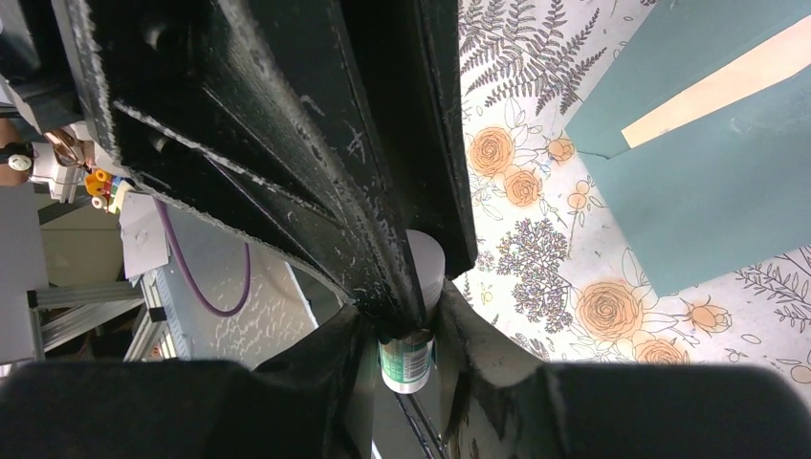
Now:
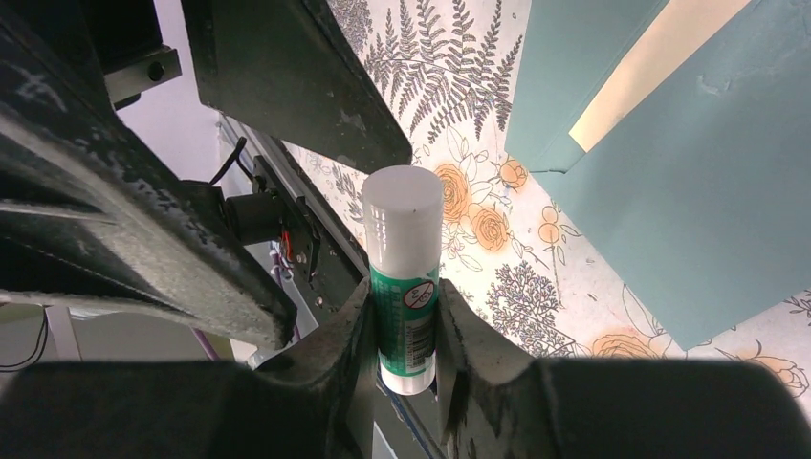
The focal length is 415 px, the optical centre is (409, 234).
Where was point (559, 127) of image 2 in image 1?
[615, 125]
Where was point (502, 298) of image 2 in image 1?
[514, 245]
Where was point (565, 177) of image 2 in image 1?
[607, 162]
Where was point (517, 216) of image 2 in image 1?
[553, 183]
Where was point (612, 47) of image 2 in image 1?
[677, 80]
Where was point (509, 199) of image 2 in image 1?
[549, 168]
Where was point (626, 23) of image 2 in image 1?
[693, 68]
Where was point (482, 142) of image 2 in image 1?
[540, 118]
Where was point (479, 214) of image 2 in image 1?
[516, 174]
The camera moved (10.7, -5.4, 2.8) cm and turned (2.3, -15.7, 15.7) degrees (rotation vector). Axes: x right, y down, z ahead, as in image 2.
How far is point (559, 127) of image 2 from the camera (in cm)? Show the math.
Match in image 1: (615, 125)
Lens distortion: small
Without the rotation = (615, 125) rotated by (-2.3, 15.7, -15.7) degrees = (732, 46)
Shift in x = 732 - 559 = 173 px
Pixels from centre = 732 - 409 = 323 px
Depth = (focal length * move right - pixels from centre * move ahead) / shift = (415 * 10.7 - 323 * 2.8) / 173 = (4440.5 - 904.4) / 173 = 3536.1 / 173 = 20.4 cm
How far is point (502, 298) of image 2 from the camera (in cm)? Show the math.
Match in image 1: (514, 245)
Lens distortion: small
Without the rotation = (514, 245) rotated by (-2.3, 15.7, -15.7) degrees = (648, 215)
Shift in x = 648 - 502 = 146 px
Pixels from centre = 648 - 409 = 239 px
Depth = (focal length * move right - pixels from centre * move ahead) / shift = (415 * 10.7 - 239 * 2.8) / 146 = (4440.5 - 669.2) / 146 = 3771.3 / 146 = 25.8 cm
